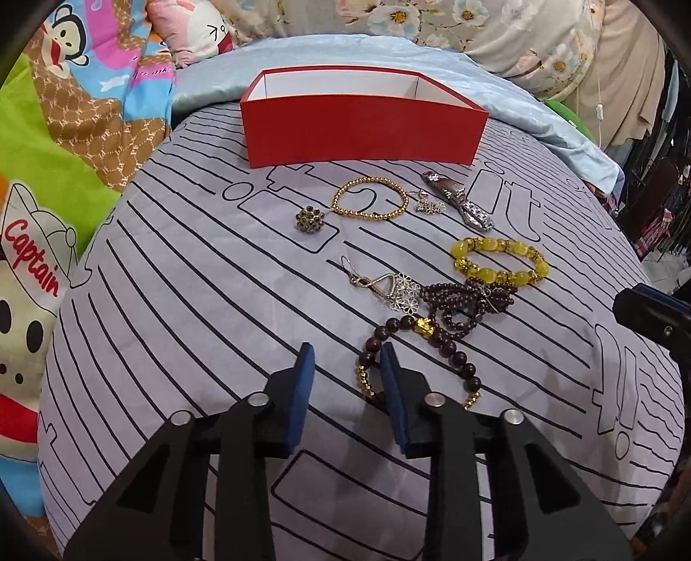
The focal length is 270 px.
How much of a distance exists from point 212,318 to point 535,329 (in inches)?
7.79

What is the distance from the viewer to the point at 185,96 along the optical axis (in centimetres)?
29.5

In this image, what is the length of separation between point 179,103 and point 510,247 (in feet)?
1.615

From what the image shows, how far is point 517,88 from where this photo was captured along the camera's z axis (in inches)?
28.76

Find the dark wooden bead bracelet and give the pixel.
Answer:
(454, 350)

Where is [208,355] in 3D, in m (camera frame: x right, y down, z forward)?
(-0.071, 0.039, 0.120)

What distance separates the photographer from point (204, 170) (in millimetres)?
210

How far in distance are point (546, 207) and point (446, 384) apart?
0.237m

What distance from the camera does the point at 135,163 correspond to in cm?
27.0

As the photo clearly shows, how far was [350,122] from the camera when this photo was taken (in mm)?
193

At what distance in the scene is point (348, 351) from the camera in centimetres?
12.9

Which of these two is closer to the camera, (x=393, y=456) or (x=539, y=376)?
(x=393, y=456)

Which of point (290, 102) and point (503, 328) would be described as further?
point (290, 102)

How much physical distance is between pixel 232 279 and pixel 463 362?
0.136 m

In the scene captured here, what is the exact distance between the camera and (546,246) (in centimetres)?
18.6

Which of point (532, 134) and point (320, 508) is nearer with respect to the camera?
point (320, 508)

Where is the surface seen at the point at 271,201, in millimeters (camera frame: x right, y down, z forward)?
(-55, -58, 187)

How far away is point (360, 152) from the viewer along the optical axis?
0.720ft
